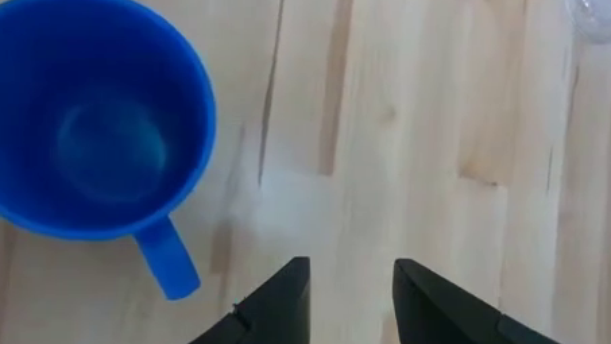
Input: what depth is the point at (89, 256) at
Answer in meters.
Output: 0.230
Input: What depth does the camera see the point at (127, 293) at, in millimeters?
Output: 233
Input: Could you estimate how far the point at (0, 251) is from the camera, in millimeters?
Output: 219
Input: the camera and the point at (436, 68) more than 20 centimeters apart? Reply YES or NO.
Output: YES.
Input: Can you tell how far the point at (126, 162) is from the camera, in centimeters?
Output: 23.4
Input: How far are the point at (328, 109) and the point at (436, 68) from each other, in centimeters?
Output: 8.4
